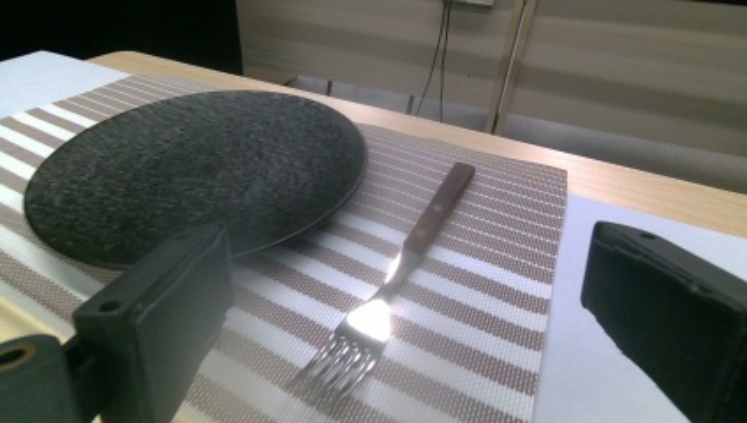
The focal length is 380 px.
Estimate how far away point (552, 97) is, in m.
1.297
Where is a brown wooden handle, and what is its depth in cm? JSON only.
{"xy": [423, 233], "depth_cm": 22.4}
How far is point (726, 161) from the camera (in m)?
1.201
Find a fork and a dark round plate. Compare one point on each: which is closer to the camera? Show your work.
Fork: at (346, 358), depth ≈ 17.0 cm
Dark round plate: at (245, 159), depth ≈ 28.0 cm
Depths: 17.0 < 28.0
Closer: fork
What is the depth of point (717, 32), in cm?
103.8
